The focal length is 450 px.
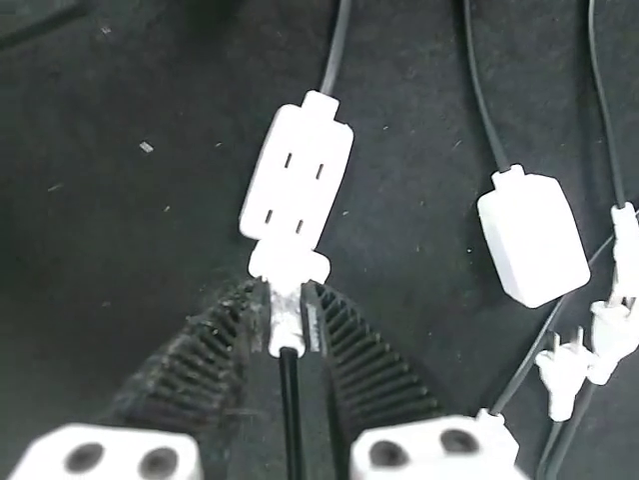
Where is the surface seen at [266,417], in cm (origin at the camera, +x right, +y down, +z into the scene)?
(-2.3, 8.7, 21.5)

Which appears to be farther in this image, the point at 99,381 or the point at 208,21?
the point at 99,381

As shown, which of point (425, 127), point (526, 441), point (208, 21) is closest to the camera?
point (208, 21)

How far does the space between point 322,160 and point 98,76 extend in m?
0.085

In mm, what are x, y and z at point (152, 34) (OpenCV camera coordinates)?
(-56, -69, 158)

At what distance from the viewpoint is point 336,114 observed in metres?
0.174

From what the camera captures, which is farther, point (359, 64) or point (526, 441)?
point (526, 441)

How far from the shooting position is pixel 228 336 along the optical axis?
10.5 centimetres

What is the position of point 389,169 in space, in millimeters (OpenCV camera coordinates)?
(31, -26, 184)

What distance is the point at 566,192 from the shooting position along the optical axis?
19.5 cm

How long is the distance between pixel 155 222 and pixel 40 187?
43mm

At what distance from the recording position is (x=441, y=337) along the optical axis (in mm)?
213

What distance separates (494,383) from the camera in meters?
0.225

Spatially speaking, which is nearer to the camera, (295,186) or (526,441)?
(295,186)

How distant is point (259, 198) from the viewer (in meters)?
0.162

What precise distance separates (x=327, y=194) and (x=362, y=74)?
0.048 m

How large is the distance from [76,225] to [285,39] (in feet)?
0.349

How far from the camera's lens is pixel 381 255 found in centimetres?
19.6

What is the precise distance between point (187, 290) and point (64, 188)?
0.199 feet

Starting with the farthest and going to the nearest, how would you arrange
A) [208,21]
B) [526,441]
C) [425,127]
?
1. [526,441]
2. [425,127]
3. [208,21]

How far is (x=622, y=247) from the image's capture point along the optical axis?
0.631 ft

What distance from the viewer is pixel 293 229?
0.167 metres

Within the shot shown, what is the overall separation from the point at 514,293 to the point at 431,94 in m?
0.090
